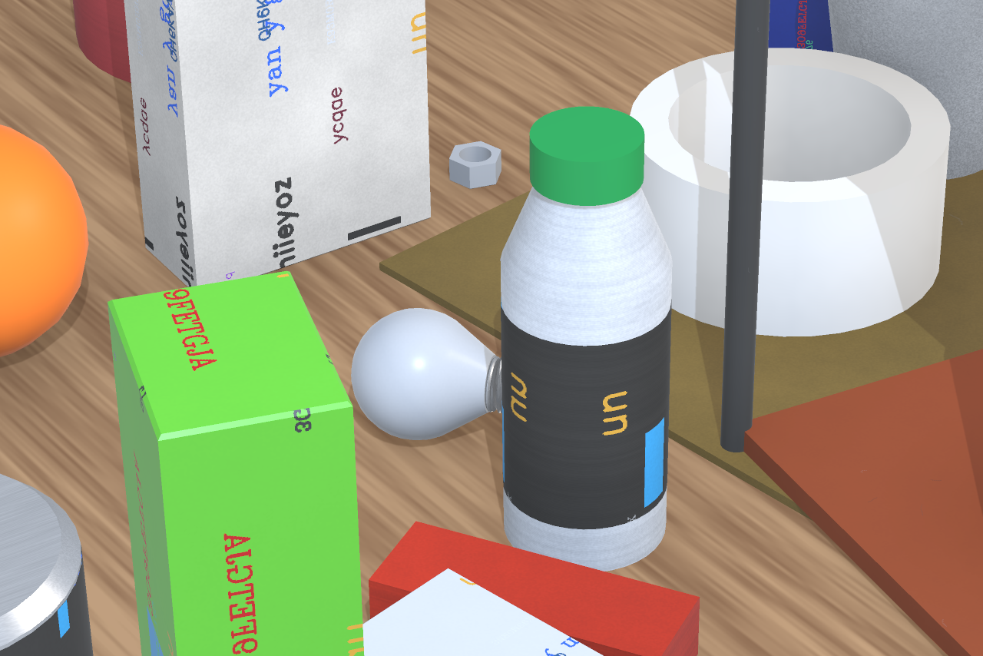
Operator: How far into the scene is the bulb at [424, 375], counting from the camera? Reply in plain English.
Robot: Close to 85.5 centimetres.
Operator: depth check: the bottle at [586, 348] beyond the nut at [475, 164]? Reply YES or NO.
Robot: NO
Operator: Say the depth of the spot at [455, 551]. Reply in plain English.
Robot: 80.2 centimetres.
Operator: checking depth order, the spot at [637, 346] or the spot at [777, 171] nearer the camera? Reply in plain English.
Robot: Pretty sure it's the spot at [637, 346].
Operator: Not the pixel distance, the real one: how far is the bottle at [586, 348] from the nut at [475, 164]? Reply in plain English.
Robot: It's about 22.6 centimetres.
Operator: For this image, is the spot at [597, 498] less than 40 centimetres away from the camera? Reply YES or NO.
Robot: NO
